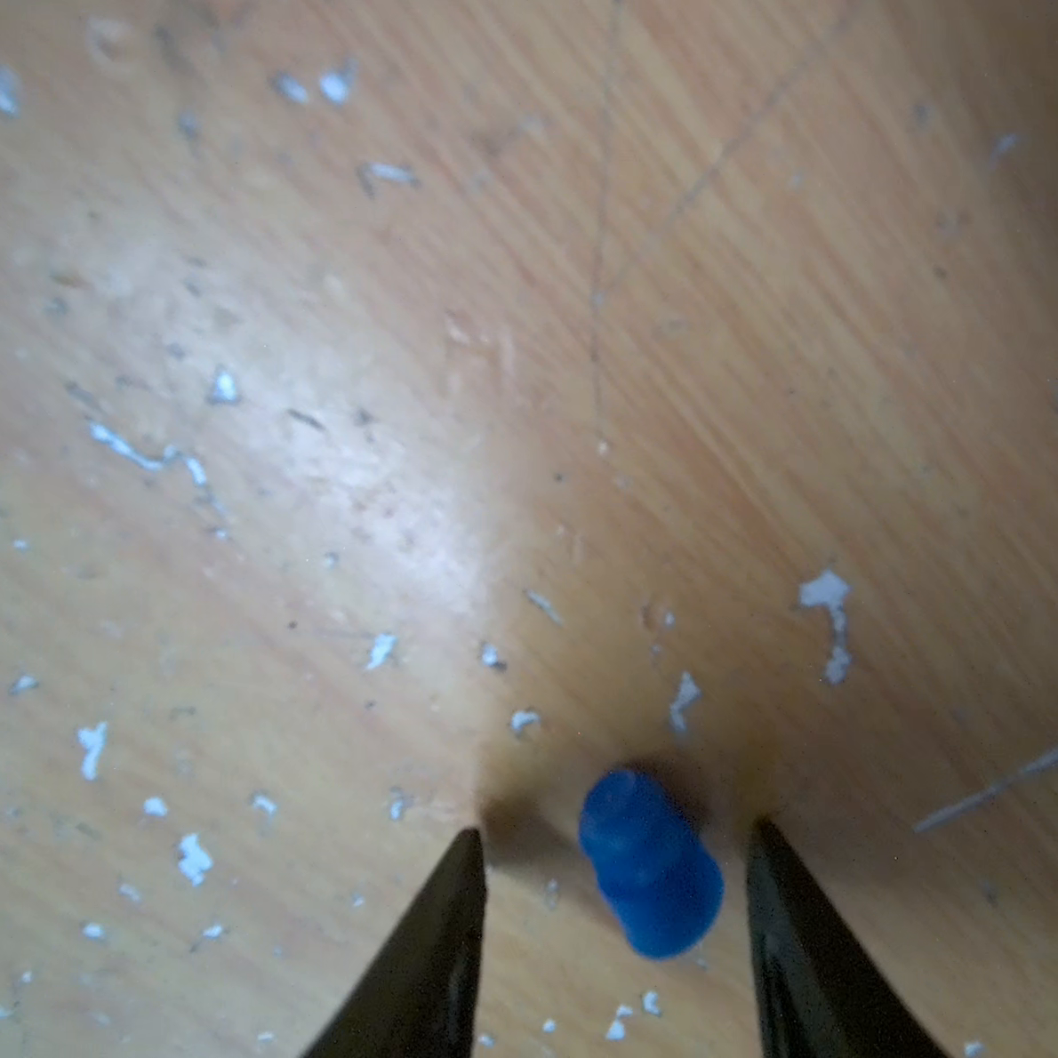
Input: Ignore everything else; how wide is the blue stopper at (658, 874)?
Output: 1.6cm
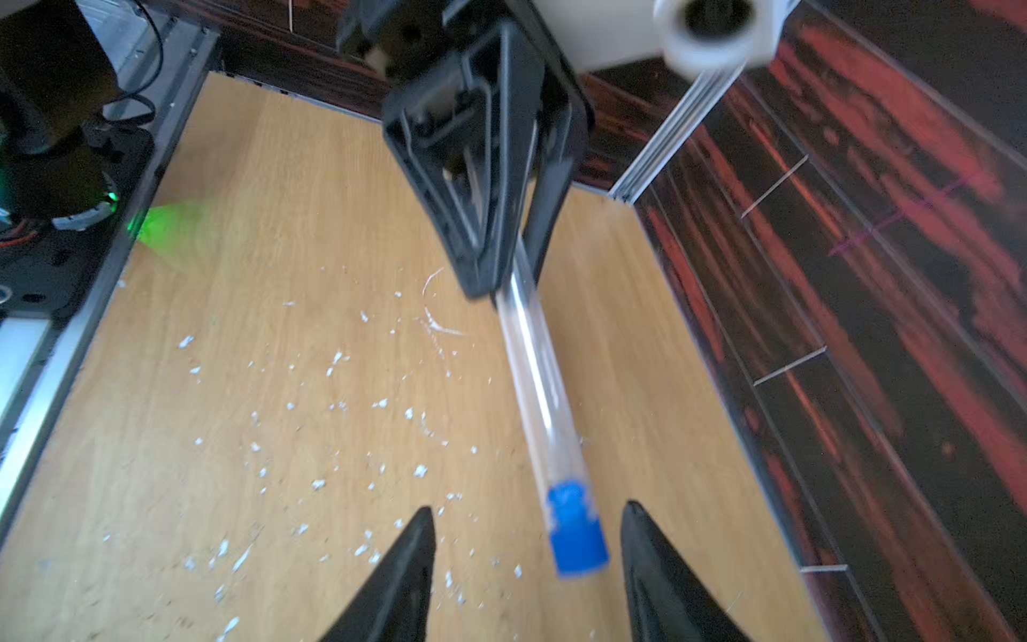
Input: Ignore everything else; how wide is the test tube?
A. 1.5cm B. 2.9cm
Output: A
